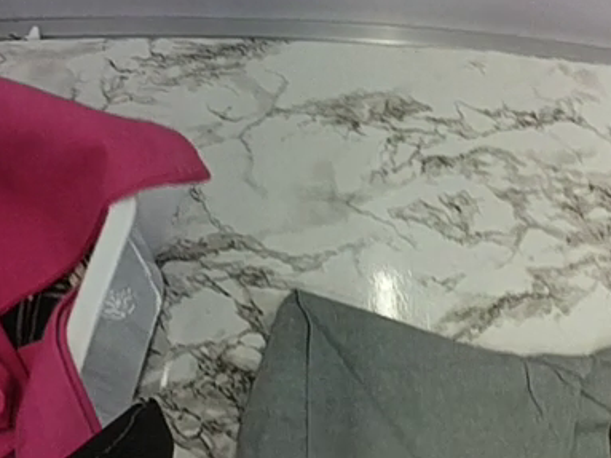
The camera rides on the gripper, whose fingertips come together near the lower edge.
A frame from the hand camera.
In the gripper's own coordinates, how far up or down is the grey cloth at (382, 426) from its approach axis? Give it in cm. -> It's 21.4 cm down.
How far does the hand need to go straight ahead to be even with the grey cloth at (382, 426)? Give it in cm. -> The grey cloth at (382, 426) is 16.4 cm ahead.
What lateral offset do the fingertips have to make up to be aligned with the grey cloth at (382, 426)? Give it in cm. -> Around 0.4 cm to the left.
